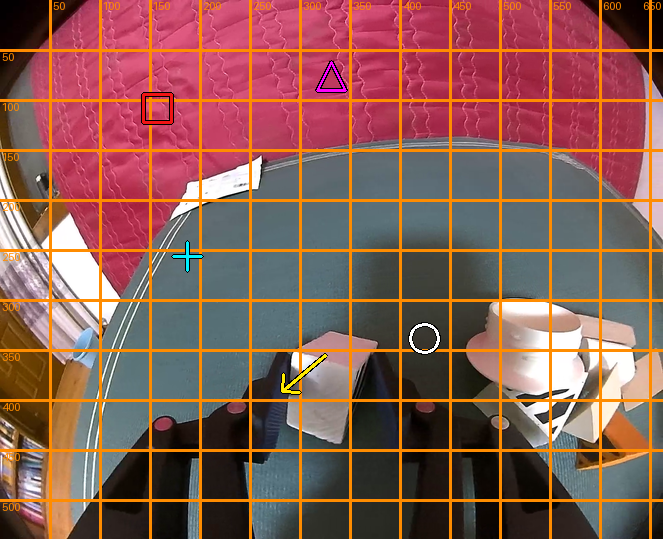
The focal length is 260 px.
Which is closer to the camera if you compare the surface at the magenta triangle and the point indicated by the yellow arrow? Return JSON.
{"answer": "point indicated by the yellow arrow"}
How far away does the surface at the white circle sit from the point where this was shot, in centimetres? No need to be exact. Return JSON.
{"answer_cm": 14}
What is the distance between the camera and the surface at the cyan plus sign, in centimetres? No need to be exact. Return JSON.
{"answer_cm": 24}
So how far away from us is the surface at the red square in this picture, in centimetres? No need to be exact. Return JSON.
{"answer_cm": 28}
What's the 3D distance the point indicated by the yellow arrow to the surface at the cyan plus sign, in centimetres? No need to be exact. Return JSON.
{"answer_cm": 21}
